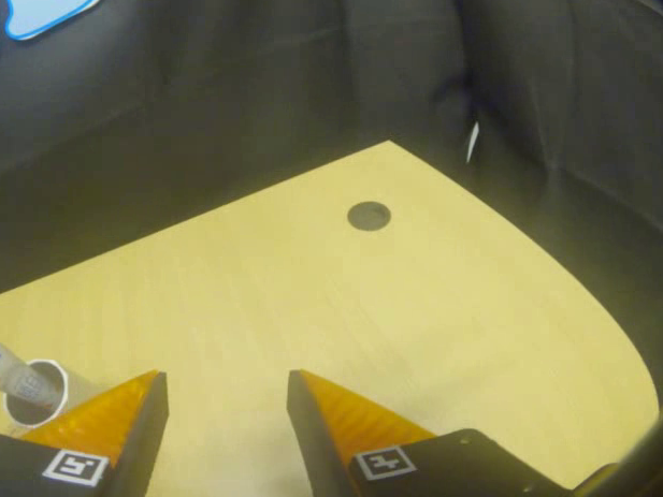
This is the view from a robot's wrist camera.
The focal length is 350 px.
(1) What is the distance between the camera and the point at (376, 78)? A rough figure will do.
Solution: 53cm.
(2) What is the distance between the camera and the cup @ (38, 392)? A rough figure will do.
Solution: 17cm.
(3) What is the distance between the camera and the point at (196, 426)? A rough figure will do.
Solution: 24cm.
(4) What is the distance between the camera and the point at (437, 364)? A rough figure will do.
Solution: 28cm.
